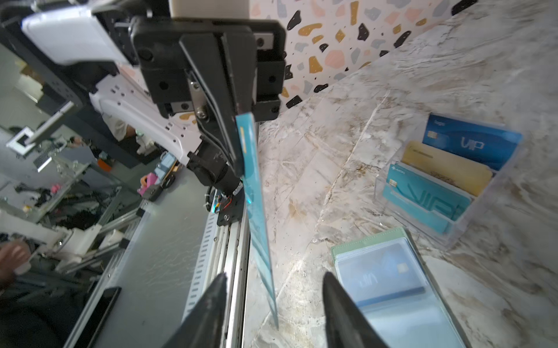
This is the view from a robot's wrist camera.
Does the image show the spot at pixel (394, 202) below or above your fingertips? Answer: Above
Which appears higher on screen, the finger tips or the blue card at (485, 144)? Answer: The blue card at (485, 144)
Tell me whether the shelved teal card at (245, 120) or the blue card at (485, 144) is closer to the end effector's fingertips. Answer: The shelved teal card
